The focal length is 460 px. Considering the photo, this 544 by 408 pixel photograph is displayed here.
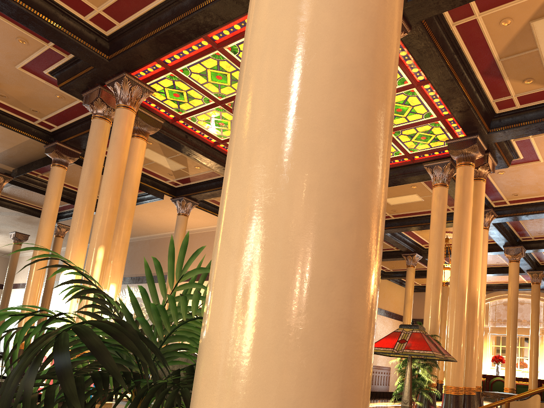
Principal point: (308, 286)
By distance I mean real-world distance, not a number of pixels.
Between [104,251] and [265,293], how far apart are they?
26.5 ft

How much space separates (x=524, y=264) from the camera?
62.0ft

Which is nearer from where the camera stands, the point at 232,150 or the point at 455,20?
the point at 232,150

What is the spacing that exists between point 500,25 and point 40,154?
12535 mm

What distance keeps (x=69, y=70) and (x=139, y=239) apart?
46.0ft

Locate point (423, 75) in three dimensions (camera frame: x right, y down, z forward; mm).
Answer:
(1944, -3662, 8032)

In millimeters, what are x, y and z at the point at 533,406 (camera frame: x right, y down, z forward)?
(5505, 2920, 11203)

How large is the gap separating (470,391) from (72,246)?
820 centimetres

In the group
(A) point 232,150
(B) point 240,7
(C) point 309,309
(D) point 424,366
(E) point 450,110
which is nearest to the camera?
(C) point 309,309

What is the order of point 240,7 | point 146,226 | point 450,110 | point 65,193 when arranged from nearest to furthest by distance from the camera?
point 240,7 → point 450,110 → point 65,193 → point 146,226

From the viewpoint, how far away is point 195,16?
22.1 ft

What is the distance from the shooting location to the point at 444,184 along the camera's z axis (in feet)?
34.5

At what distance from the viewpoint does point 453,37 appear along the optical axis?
706cm

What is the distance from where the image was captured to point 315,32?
87cm

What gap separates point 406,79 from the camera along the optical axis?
818cm

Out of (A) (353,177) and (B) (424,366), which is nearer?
(A) (353,177)

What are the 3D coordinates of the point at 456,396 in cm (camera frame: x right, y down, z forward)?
(279, 205, 862)

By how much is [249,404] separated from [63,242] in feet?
91.8

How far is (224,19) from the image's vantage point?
22.2ft

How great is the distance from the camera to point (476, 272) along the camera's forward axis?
31.8 feet

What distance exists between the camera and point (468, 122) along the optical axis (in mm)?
8853

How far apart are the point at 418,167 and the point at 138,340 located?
36.6 ft
